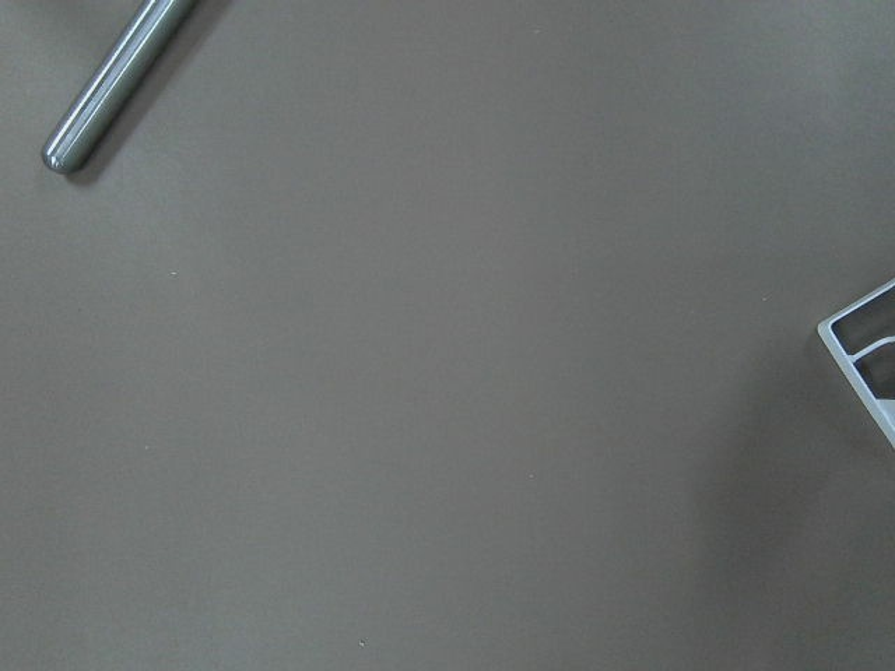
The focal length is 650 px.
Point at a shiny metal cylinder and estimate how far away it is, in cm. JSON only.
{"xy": [106, 83], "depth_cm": 43.7}
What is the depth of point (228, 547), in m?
0.417
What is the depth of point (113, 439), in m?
0.427
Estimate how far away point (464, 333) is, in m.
0.422
